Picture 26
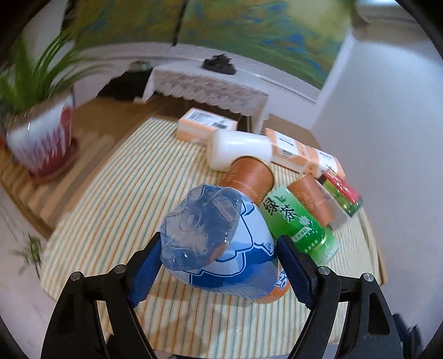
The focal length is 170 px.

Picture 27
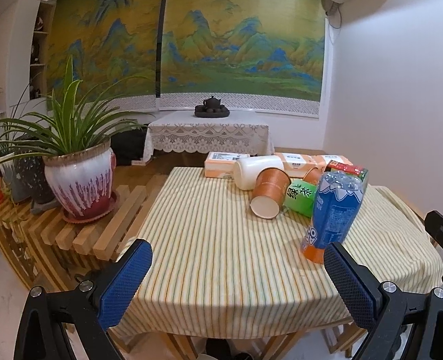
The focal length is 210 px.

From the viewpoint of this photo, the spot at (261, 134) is 115 centimetres away.
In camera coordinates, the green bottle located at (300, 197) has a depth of 35 centimetres.
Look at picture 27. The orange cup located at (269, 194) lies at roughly 35 centimetres from the camera.
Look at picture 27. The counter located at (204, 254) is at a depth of 29 centimetres.
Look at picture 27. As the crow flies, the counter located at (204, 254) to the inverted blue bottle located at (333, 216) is 19 centimetres.
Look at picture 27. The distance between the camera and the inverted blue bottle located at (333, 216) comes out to 23 centimetres.
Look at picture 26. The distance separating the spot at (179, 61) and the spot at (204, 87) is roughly 51 centimetres.
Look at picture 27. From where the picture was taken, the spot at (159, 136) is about 119 centimetres away.
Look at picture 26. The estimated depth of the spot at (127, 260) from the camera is 16 centimetres.
